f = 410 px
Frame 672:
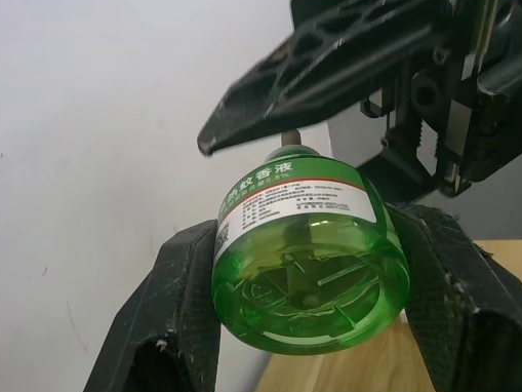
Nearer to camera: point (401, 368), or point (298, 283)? point (298, 283)
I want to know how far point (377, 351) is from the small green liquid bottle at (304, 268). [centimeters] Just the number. 37.5
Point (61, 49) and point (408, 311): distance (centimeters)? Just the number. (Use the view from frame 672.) 34.1
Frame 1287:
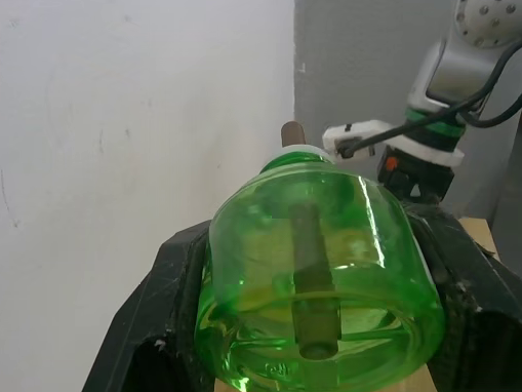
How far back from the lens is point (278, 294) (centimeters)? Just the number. 6.5
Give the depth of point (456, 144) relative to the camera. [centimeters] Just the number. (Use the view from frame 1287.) 34.1
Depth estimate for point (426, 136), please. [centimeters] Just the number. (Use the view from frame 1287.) 33.6
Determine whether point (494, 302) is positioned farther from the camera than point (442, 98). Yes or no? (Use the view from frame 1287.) no
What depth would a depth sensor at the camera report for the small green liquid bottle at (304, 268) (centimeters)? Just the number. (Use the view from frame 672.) 7.9
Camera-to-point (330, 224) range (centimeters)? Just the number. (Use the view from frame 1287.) 7.0
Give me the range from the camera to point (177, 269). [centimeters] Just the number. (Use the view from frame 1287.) 7.4
